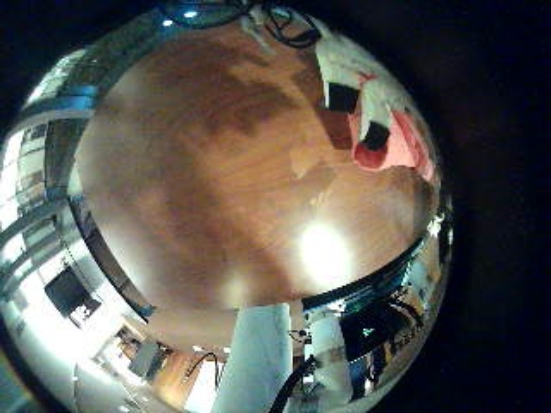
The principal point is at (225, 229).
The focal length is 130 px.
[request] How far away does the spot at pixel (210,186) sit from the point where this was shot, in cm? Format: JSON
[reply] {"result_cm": 16.9}
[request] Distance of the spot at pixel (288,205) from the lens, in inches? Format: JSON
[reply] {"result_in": 6.1}
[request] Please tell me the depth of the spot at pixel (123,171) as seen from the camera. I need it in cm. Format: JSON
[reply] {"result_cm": 19.1}
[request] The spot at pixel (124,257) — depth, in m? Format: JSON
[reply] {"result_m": 0.292}
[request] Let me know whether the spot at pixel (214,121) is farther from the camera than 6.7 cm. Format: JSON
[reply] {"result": true}
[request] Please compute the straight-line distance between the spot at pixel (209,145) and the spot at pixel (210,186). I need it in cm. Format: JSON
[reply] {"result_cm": 5.5}
